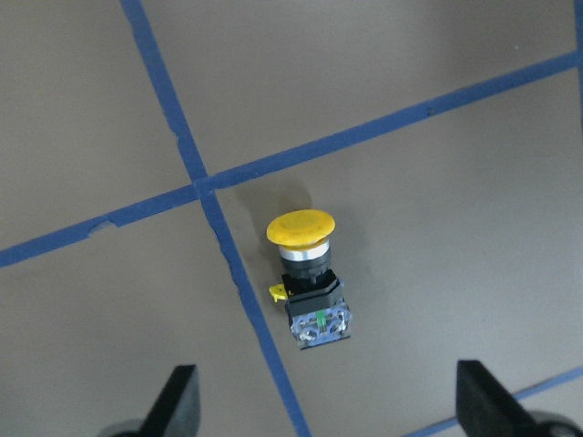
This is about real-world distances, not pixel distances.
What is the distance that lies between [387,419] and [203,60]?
10.95 inches

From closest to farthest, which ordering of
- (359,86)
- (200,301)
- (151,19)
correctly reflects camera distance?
1. (151,19)
2. (359,86)
3. (200,301)

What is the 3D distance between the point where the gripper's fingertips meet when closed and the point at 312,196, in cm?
11.8

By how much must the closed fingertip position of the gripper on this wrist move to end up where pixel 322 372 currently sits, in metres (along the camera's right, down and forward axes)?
(0.009, 0.049, 0.134)

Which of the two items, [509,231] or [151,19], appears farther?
[509,231]

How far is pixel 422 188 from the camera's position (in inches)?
10.34

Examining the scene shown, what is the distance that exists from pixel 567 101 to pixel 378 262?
0.502ft

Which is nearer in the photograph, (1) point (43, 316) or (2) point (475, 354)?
(1) point (43, 316)

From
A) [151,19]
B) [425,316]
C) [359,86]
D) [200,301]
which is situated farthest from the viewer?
[425,316]

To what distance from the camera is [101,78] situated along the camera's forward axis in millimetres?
217

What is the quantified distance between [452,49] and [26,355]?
0.312 m

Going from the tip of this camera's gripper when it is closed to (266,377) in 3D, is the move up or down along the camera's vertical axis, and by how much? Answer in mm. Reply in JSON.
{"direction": "down", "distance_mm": 50}

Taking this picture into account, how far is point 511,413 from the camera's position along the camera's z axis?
0.365 feet

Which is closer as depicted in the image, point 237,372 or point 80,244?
point 80,244

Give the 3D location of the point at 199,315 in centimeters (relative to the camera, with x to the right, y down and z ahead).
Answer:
(-5.9, 6.0, 26.7)

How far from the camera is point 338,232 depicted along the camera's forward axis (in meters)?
0.264

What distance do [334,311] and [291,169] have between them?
0.288 feet

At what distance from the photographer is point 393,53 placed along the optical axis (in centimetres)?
23.5

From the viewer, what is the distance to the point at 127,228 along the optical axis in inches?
9.56

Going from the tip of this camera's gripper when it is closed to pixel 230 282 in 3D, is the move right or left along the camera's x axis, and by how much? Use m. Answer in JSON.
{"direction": "left", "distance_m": 0.051}

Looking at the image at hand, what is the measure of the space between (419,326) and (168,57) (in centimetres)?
23.2

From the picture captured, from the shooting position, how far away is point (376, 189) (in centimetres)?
25.9

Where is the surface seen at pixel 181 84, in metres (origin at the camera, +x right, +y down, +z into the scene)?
(-0.059, -0.072, 0.223)

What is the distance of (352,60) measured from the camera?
23.2 centimetres

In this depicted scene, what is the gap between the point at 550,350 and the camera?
12.65 inches

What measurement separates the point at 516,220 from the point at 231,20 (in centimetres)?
21.7

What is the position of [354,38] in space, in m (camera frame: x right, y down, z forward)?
(0.034, -0.098, 0.229)
